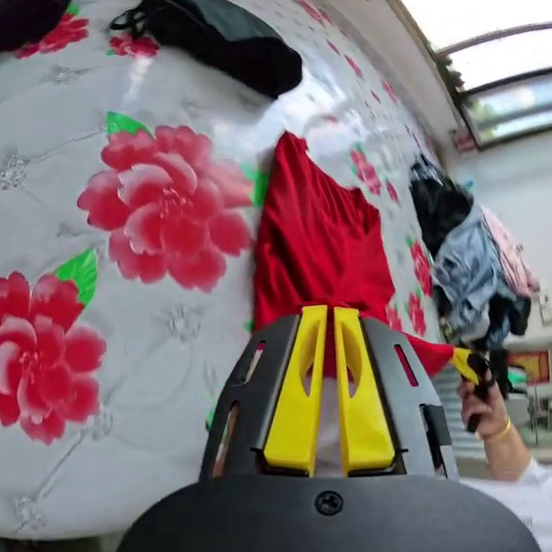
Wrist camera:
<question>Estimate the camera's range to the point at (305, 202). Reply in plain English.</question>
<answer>The picture puts the point at (305, 202) at a depth of 35.0 centimetres.</answer>
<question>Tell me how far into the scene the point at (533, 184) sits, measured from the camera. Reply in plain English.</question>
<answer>The depth at the point at (533, 184) is 123.1 centimetres.</answer>
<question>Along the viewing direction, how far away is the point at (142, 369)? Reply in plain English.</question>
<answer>The point at (142, 369) sits 18.5 centimetres from the camera.</answer>
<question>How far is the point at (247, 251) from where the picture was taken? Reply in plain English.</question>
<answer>Relative to the camera, the point at (247, 251) sits at a depth of 28.8 centimetres.</answer>
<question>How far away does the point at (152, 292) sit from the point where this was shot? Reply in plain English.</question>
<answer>Looking through the camera, the point at (152, 292) is about 21.1 centimetres away.</answer>
